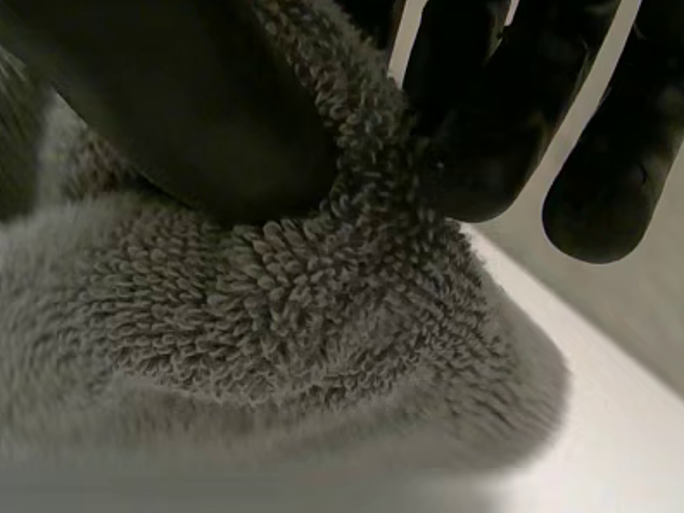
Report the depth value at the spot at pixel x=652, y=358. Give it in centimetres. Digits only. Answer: 58.4
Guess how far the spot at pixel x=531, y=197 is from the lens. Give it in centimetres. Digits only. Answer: 64.8
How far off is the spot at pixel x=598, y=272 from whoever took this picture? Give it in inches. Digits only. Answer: 24.0
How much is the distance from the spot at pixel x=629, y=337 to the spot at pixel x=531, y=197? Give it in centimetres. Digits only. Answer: 15.9
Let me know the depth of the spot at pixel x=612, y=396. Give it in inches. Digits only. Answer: 20.3
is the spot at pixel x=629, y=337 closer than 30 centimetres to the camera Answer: No
